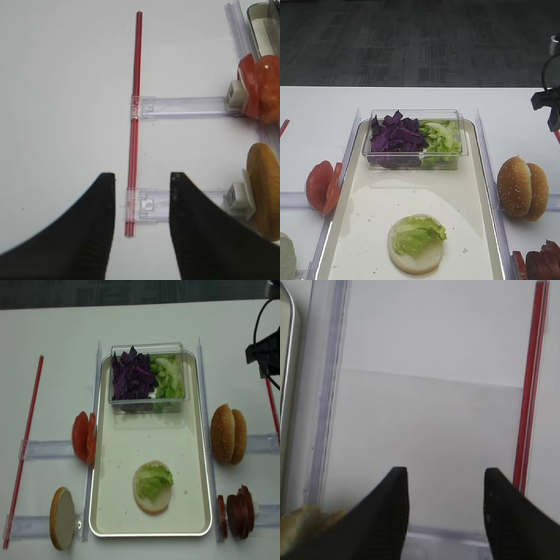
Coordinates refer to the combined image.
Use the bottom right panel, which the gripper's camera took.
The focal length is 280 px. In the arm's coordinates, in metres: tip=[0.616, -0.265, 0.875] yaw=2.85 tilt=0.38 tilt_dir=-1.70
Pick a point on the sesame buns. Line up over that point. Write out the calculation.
Sesame buns: at (299, 525)
Where the gripper would land: (453, 441)
Offset right in the image ~ -0.084 m
Offset up in the image ~ -0.040 m
Image right, in the arm's axes = (cos(yaw), sin(yaw)) = (cos(2.85), sin(2.85)) = (-0.958, 0.287)
Image up, in the arm's axes = (-sin(yaw), cos(yaw)) = (-0.287, -0.958)
Move = offset right * image right + offset up * image up = -0.084 * (-0.958, 0.287) + (-0.040) * (-0.287, -0.958) = (0.092, 0.014) m
Target = tip + move = (0.616, -0.265) + (0.092, 0.014) = (0.708, -0.251) m
Distance to move = sqrt(0.092**2 + 0.014**2) = 0.093 m
Lined up before the move (within 0.02 m)? 0.093 >= 0.02, so no
